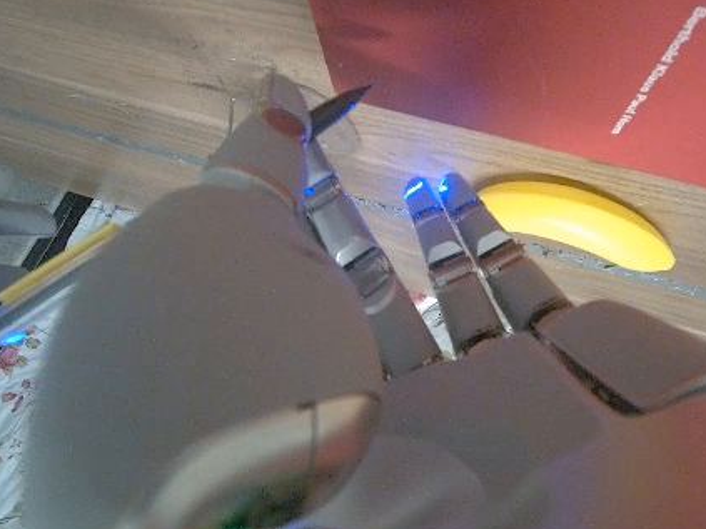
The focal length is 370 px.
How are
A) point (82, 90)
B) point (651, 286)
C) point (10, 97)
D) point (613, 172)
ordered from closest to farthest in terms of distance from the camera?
point (613, 172) < point (651, 286) < point (82, 90) < point (10, 97)

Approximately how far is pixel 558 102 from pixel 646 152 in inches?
1.84

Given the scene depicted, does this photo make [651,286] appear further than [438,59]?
Yes

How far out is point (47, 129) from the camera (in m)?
0.52

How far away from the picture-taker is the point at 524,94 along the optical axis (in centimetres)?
15.1

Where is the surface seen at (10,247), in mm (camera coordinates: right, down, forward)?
(-607, -26, 793)

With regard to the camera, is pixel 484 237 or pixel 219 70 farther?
pixel 219 70

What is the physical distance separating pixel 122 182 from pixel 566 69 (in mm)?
639

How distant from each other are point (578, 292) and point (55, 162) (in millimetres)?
751

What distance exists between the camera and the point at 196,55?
0.28m

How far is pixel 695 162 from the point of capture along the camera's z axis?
0.14 metres

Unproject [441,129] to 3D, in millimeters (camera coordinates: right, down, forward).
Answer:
(60, -82, 243)

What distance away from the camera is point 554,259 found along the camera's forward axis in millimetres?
337

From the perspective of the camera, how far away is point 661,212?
0.23m

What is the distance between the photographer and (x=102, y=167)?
1.916ft

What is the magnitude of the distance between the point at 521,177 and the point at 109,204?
0.77 meters

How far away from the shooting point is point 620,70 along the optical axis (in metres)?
0.12
